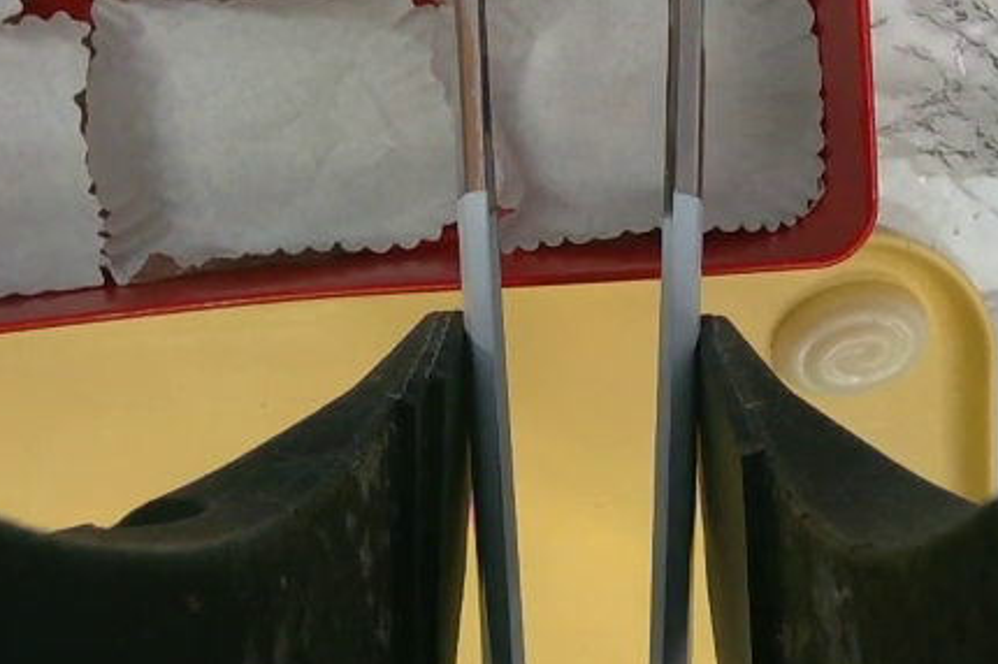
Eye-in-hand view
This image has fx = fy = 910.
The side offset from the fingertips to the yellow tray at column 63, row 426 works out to 14 cm left.
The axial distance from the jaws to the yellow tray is 3 cm.
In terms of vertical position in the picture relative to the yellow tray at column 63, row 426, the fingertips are further up.
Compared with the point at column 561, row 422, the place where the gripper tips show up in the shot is higher.
